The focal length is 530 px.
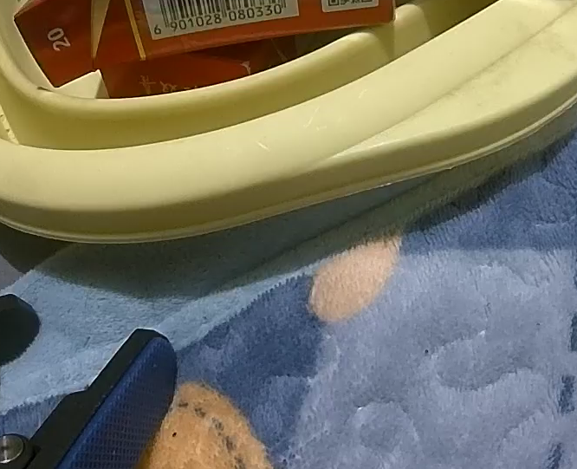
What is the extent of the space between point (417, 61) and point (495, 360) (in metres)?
0.072

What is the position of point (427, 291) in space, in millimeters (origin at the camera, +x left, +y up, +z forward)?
(-32, -14, 123)

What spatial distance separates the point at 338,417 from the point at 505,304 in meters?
0.047

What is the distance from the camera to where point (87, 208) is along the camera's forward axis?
11.2 cm

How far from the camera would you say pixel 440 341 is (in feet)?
0.384

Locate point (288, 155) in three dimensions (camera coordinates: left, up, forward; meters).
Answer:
(0.000, 0.017, 0.114)

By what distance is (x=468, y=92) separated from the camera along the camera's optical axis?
118 mm

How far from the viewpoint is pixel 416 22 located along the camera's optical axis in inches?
5.39

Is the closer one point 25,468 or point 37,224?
point 25,468

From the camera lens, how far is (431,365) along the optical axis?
0.376 feet

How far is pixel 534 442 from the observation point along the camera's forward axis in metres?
0.101

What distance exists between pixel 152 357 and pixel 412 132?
0.075 metres

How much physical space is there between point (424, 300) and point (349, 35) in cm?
7.2

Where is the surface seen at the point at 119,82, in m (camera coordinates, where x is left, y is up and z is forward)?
(0.053, 0.044, 0.153)

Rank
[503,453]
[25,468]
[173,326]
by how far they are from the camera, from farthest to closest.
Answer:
[173,326]
[503,453]
[25,468]

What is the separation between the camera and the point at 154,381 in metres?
0.109

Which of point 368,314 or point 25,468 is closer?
point 25,468

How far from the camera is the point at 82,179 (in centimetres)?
11.3

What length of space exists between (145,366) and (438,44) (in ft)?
0.321

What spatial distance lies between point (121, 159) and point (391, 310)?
0.070 m

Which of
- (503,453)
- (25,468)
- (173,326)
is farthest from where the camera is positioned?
(173,326)

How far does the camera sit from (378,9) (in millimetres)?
134
